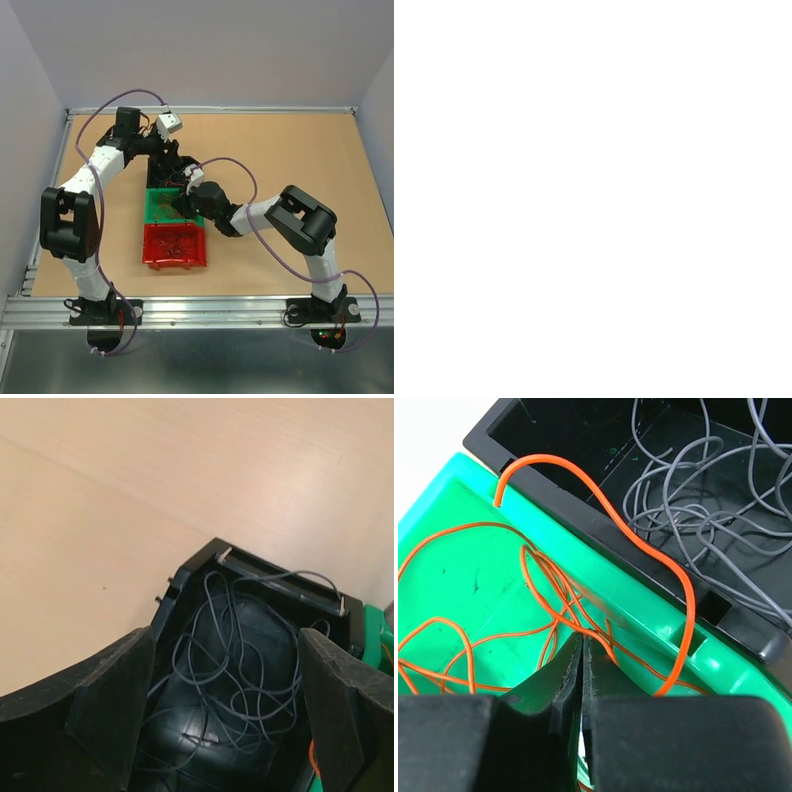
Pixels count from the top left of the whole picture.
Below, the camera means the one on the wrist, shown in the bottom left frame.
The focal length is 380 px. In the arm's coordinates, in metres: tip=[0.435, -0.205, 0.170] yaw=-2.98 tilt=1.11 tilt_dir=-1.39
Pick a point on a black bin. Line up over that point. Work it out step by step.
Black bin: pixel (188, 573)
Going straight down, the gripper lands at: (237, 656)
Offset right in the image ≈ -0.028 m
Offset up in the image ≈ 0.046 m
Image right, in the arm's axes = (cos(yaw), sin(yaw)) = (cos(-2.98), sin(-2.98)) = (-0.987, -0.161)
Image up, in the arm's axes = (-sin(yaw), cos(yaw)) = (0.161, -0.987)
Move = offset right * image right + offset up * image up = -0.028 * (-0.987, -0.161) + 0.046 * (0.161, -0.987) = (0.035, -0.041) m
Goal = tip + move = (0.435, -0.205) + (0.035, -0.041) = (0.470, -0.246) m
Distance to move = sqrt(0.035^2 + (-0.041)^2) = 0.054 m
Lined up before the move (within 0.02 m)? 0.054 >= 0.02, so no
